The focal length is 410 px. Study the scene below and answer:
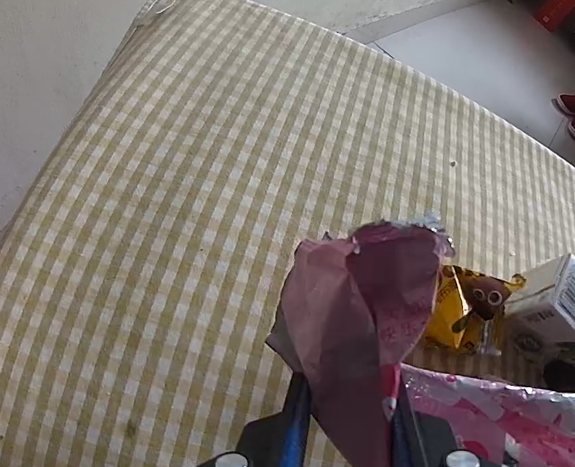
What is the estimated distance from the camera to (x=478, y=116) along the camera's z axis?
289 mm

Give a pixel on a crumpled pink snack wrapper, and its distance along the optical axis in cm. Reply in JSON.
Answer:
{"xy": [372, 323], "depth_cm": 10.2}

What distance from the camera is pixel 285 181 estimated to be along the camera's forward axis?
212mm

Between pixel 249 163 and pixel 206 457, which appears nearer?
pixel 206 457

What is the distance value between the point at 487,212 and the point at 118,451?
0.803ft

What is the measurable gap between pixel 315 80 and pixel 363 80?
3.7 centimetres

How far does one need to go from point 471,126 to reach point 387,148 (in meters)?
0.091

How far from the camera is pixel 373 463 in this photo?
0.323 ft

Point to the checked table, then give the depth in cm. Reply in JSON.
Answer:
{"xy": [191, 183], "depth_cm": 19.6}

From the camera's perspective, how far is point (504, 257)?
9.14 inches

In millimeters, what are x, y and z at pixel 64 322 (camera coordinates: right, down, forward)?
(-95, 34, 153)

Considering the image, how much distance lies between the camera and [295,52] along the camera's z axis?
26.2 centimetres

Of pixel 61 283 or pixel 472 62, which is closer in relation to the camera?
pixel 61 283

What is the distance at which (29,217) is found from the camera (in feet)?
0.548

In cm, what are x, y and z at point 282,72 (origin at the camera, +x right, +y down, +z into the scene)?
(-0.6, -10.3, 24.9)

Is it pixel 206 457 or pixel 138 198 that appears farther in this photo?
pixel 138 198

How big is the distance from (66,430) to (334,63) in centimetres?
26.3

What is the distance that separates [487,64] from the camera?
1247mm

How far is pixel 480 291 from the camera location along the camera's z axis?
0.579 feet
